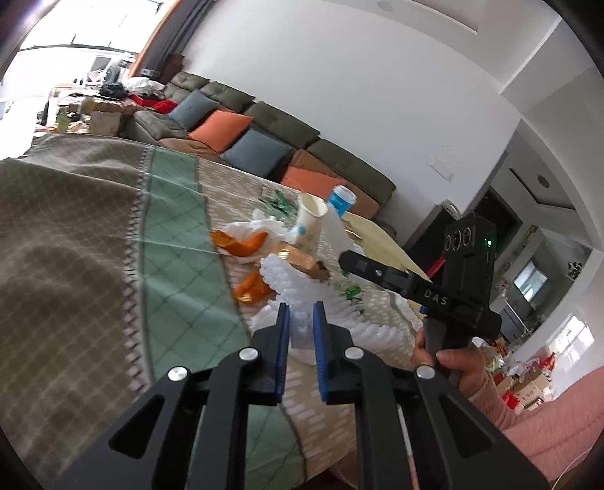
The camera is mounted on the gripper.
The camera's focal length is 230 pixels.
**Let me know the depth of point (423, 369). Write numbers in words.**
seven centimetres

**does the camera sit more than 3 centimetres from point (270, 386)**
yes

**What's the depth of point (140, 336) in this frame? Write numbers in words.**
twelve centimetres

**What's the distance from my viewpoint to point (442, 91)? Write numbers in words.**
one hundred thirty centimetres

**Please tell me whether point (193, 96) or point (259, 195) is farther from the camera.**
point (193, 96)

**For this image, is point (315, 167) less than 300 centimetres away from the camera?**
yes

